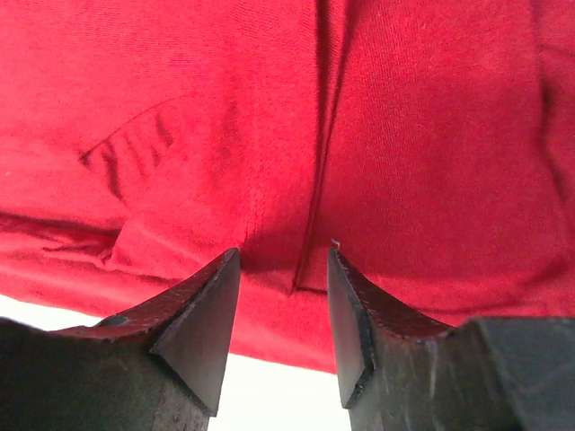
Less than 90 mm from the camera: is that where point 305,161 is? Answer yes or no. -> no
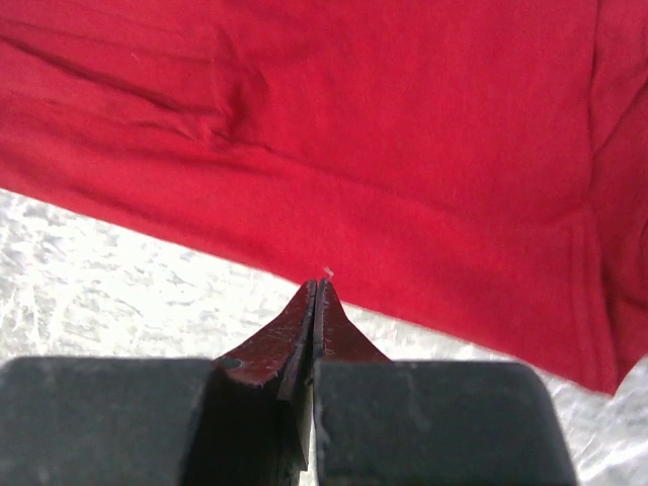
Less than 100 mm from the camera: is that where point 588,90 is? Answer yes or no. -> no
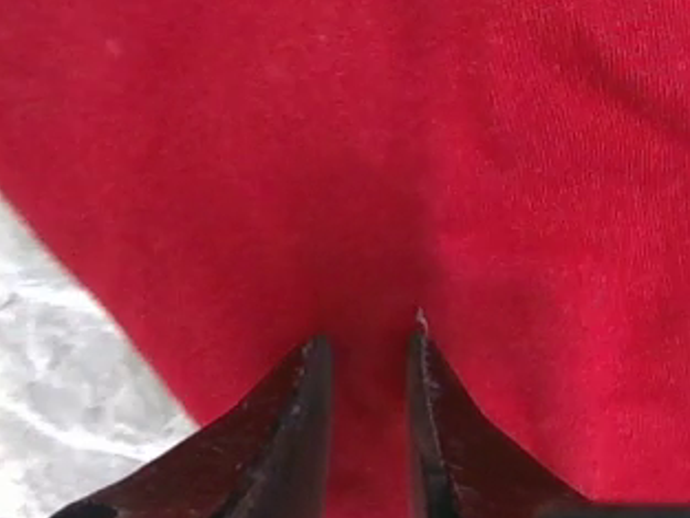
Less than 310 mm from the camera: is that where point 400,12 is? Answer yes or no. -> yes
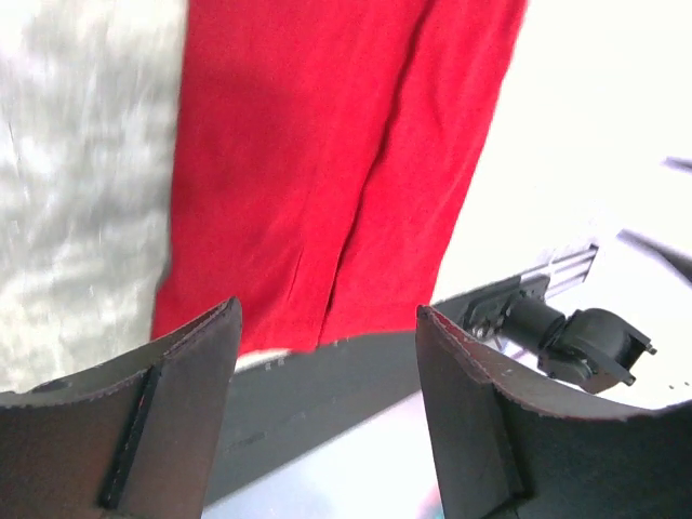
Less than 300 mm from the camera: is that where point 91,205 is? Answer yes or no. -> yes
